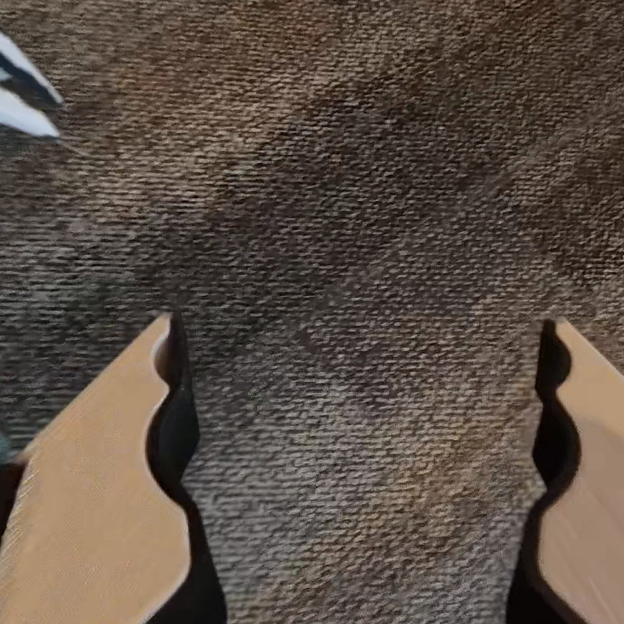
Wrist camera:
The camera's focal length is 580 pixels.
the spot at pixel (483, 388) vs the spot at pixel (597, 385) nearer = spot at pixel (597, 385)
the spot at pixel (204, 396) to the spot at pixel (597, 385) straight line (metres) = 0.459
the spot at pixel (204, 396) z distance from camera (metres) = 0.532
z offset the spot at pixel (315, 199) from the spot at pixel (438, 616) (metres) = 0.140
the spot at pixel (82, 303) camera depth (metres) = 0.561
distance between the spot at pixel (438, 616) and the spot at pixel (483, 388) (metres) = 0.211
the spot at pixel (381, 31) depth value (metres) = 0.677
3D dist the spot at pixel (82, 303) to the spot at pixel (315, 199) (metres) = 0.243
